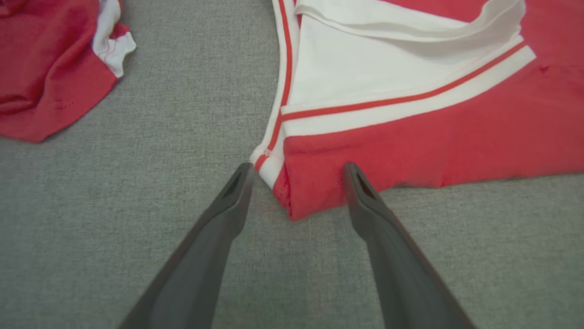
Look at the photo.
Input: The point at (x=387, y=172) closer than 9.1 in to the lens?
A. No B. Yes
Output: B. Yes
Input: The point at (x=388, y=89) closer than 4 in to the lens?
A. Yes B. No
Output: B. No
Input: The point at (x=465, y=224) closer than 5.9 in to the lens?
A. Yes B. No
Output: A. Yes
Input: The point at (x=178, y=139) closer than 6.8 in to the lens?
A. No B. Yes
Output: B. Yes
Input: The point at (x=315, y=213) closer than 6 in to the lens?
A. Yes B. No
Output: A. Yes
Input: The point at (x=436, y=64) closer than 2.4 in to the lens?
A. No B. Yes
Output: A. No
